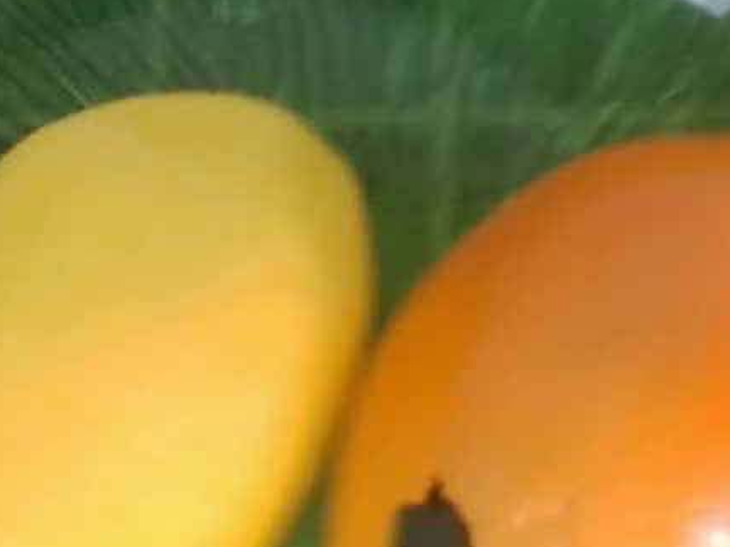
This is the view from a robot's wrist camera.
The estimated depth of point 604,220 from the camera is 182 mm.
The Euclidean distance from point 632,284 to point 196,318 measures 52 mm.
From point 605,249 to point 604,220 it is 4 mm.
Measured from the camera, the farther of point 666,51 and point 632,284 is point 666,51.
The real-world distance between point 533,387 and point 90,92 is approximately 110 mm.
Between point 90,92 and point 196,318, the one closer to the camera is point 196,318.
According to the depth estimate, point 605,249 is 179 mm from the camera.
